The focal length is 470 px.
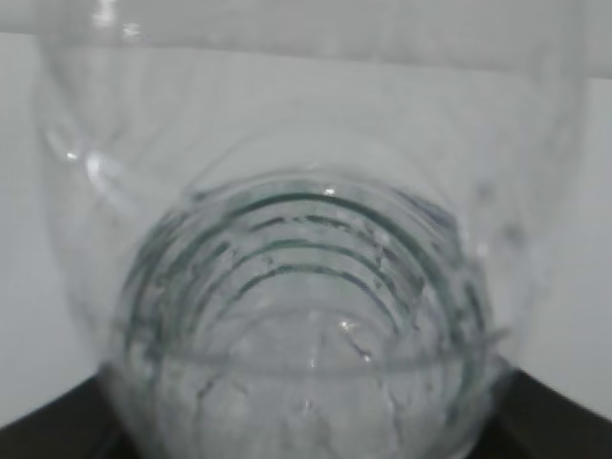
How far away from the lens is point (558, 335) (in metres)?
0.224

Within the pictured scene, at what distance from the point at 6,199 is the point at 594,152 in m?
0.403

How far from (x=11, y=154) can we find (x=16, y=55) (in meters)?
0.188

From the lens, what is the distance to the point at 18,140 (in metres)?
0.360

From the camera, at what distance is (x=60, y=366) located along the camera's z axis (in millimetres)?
215

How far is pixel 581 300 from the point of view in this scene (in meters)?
0.239

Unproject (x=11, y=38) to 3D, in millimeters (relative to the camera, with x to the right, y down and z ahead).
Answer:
(-317, -186, 505)

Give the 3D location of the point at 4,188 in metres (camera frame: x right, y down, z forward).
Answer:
(-0.202, -0.016, 0.315)

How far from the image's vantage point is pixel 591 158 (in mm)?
334

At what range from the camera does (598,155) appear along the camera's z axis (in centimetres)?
33.5

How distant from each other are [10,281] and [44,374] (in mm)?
68

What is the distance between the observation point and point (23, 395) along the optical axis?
8.04 inches

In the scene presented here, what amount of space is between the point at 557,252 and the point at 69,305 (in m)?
0.264

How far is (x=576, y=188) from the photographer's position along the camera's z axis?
1.010 ft

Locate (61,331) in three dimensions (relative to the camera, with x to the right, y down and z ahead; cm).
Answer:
(-12.0, 5.8, 23.0)

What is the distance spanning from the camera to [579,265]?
0.845 feet
